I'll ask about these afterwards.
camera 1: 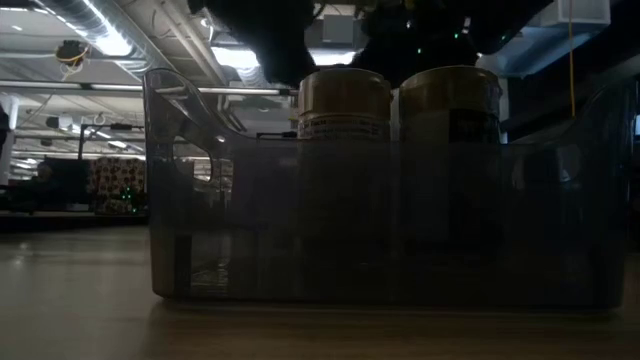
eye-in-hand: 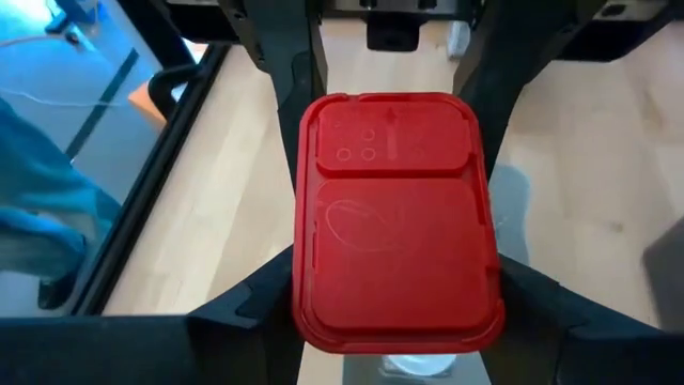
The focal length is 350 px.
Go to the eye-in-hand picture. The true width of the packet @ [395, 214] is 4.5 cm.
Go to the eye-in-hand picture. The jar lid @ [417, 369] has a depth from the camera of 27.7 cm.
